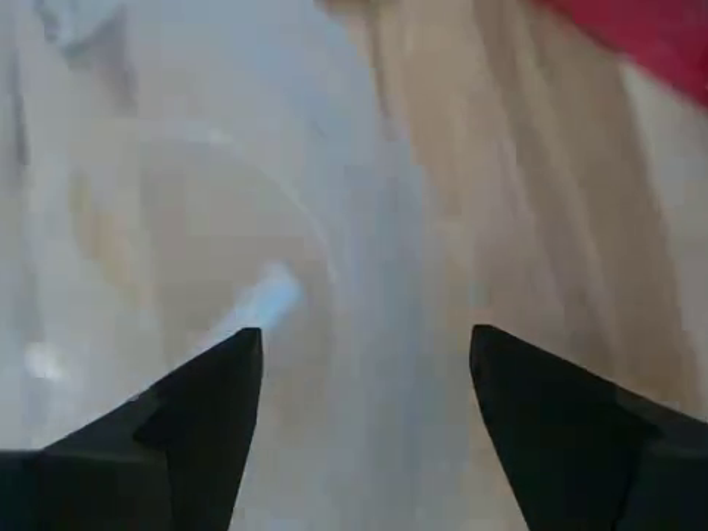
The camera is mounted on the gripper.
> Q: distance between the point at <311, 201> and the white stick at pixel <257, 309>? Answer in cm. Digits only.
3.4
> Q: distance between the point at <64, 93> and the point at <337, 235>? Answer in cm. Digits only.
10.9
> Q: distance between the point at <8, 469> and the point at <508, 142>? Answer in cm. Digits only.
12.1
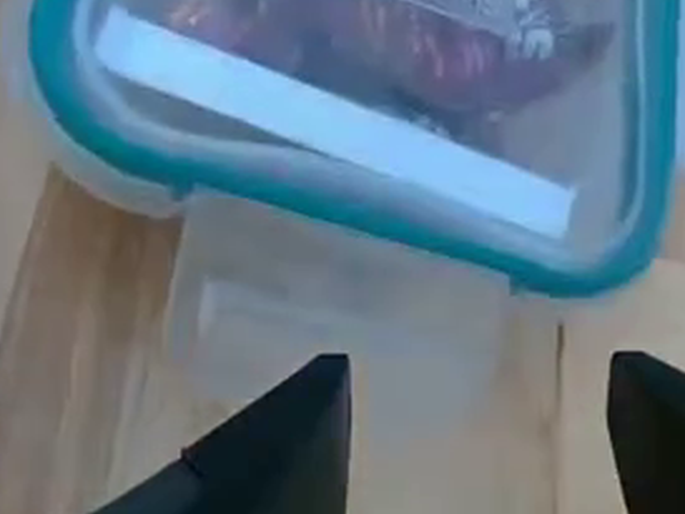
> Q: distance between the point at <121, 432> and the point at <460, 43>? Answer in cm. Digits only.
13.2
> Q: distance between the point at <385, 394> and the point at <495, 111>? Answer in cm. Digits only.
7.9
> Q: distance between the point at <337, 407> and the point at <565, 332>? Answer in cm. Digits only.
13.4
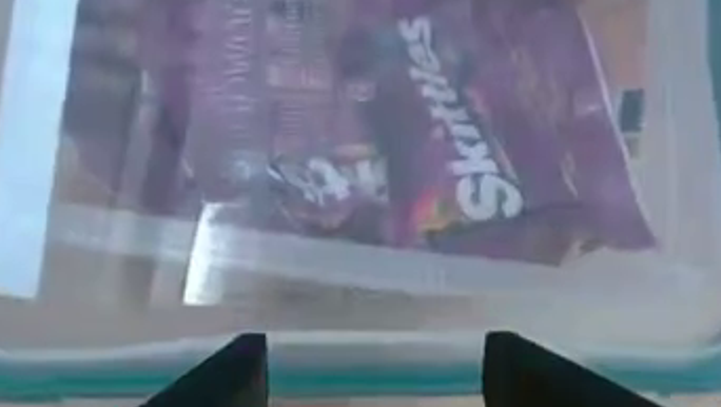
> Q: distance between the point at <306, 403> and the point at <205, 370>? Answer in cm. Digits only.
9.5
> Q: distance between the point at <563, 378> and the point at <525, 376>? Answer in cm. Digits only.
0.5
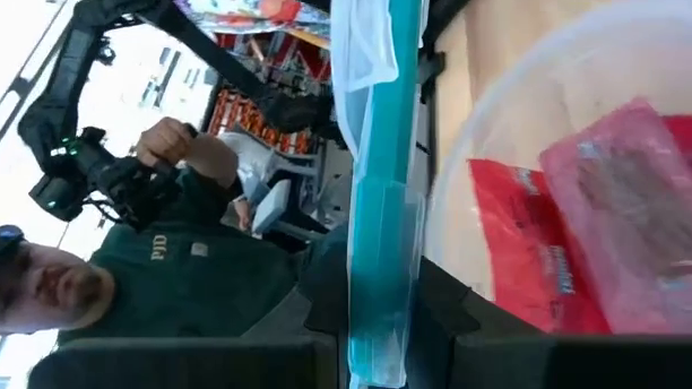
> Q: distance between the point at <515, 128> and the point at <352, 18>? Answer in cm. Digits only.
23.0
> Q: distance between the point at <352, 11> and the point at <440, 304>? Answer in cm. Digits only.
6.3
